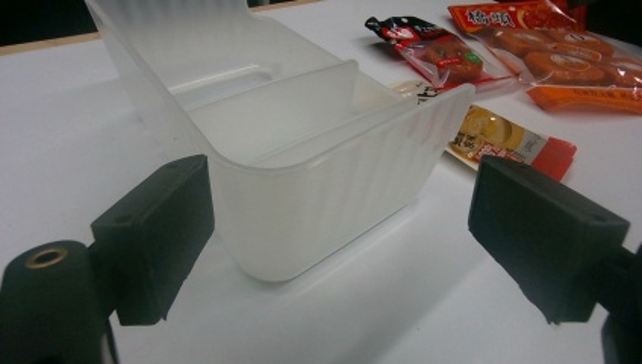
Query: Find the depth of the spot at column 326, row 59. Use cm. A rough figure will do. Answer in JSON.
Result: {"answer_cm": 25}
Query: camera-to-spot at column 182, row 38 minus camera-to-spot at column 103, row 260, in cm? A rough figure will do. Answer in JSON.
Result: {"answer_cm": 21}
Query: Compute the depth of the spot at column 504, row 240 in camera coordinates. Use cm. A rough figure will do. Answer in JSON.
Result: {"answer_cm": 9}
Query: What's the distance from my viewpoint to the spot at column 395, row 25, in cm? A rough figure will do. Answer in JSON.
Result: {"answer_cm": 39}
